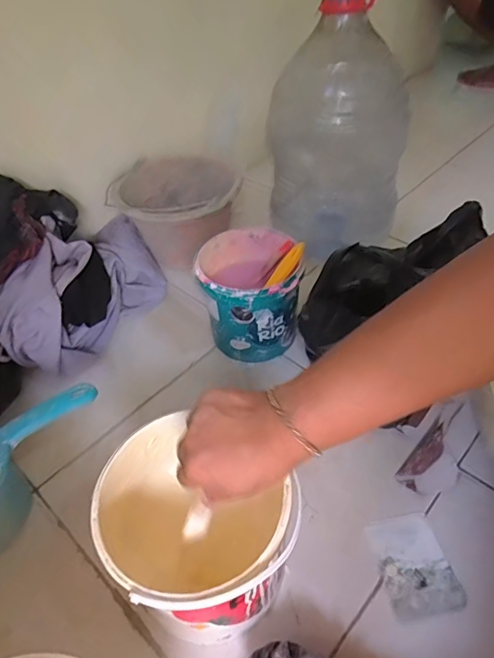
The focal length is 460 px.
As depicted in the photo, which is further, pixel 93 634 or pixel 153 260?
pixel 153 260

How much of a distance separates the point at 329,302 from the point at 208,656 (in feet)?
1.27

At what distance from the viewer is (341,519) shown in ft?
1.84

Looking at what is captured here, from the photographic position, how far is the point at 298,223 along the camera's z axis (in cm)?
86.3

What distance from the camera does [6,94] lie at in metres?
0.90

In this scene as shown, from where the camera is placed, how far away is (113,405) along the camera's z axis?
681 millimetres

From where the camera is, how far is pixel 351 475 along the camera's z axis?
23.22 inches

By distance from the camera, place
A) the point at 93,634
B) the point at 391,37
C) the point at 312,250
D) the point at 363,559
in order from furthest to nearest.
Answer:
the point at 391,37 → the point at 312,250 → the point at 363,559 → the point at 93,634

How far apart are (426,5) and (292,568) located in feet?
5.27

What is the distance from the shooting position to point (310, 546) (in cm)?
53.7

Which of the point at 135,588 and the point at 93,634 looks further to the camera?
the point at 93,634

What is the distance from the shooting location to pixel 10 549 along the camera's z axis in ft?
1.81

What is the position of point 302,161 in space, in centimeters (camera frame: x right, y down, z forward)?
(8.8, -26.6, 73.0)

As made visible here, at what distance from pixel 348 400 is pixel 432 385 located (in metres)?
0.06

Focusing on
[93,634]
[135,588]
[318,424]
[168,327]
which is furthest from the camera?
[168,327]

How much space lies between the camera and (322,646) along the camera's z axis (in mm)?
467

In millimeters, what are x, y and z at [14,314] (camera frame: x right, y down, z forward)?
(-344, -22, 680)

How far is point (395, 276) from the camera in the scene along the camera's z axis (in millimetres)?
452

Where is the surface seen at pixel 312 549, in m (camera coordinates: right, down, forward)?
(0.076, 0.257, 0.535)

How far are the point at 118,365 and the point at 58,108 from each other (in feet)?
1.90

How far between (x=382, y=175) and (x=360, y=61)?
178mm

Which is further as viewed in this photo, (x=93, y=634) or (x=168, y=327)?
(x=168, y=327)

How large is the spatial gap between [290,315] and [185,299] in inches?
9.59
